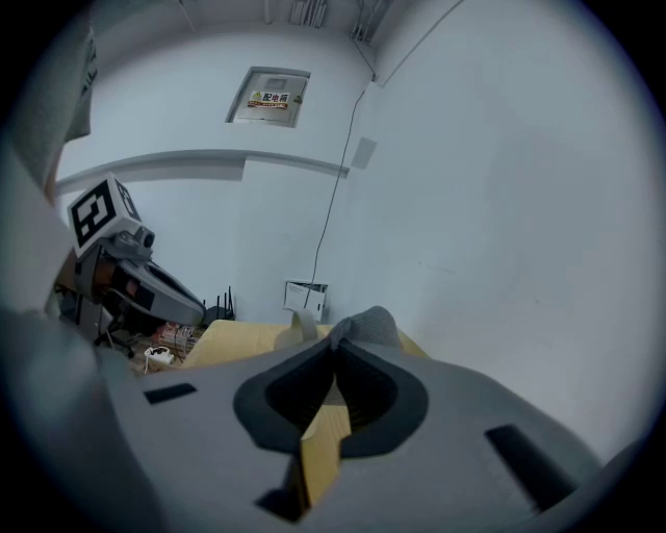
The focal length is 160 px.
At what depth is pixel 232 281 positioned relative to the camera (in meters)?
0.965

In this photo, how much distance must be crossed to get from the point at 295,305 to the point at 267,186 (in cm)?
77.3

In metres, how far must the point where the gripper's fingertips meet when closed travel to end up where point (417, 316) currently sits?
0.435

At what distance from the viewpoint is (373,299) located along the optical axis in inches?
27.54

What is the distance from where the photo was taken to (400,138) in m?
0.560

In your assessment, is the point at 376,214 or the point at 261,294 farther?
the point at 261,294

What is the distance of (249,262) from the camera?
92.9 cm

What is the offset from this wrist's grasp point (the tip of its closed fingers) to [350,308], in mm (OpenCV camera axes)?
(102, 230, 831)

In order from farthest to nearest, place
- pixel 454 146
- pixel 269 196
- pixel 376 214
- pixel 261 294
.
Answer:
pixel 261 294, pixel 269 196, pixel 376 214, pixel 454 146

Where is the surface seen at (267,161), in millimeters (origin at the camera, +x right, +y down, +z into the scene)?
(-409, -619, 828)

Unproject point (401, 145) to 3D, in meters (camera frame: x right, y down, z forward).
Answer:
(0.286, -0.505, 0.555)

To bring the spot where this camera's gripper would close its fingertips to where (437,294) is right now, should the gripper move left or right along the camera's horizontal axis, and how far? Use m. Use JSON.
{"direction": "right", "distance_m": 0.286}

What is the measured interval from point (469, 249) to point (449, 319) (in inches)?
6.99

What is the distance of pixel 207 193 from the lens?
0.843m

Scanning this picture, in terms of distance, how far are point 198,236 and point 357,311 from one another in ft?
3.810

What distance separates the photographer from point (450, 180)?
346 mm

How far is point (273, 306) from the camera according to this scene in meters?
1.021

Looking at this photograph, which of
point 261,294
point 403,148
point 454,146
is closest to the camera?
point 454,146

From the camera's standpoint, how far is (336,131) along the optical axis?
826 mm

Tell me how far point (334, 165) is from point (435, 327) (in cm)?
97.9

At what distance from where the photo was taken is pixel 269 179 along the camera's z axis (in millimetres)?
854

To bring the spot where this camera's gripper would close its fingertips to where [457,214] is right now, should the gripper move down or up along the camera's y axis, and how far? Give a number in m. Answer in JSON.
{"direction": "up", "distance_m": 0.174}

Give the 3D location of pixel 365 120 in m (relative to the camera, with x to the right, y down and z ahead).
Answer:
(0.197, -0.901, 0.784)

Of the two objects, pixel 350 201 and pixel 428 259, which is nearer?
pixel 428 259

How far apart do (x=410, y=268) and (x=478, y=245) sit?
23.2cm

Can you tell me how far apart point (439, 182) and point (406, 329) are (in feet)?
1.548

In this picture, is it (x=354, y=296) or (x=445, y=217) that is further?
(x=354, y=296)
